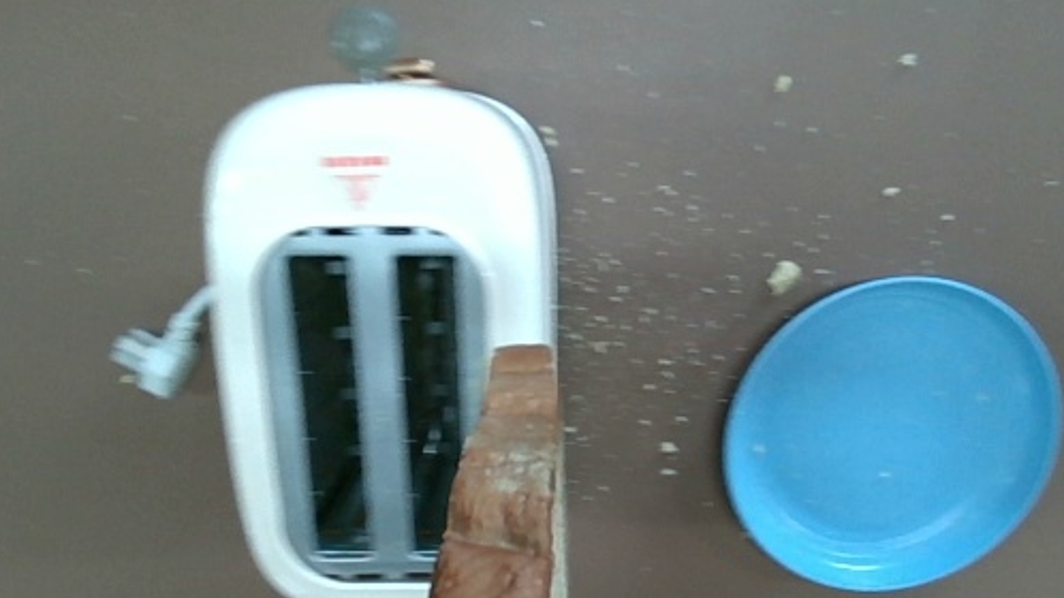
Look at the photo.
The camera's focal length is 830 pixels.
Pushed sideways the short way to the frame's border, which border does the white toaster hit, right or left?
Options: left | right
left
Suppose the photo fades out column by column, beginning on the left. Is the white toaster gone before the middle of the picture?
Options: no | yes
yes
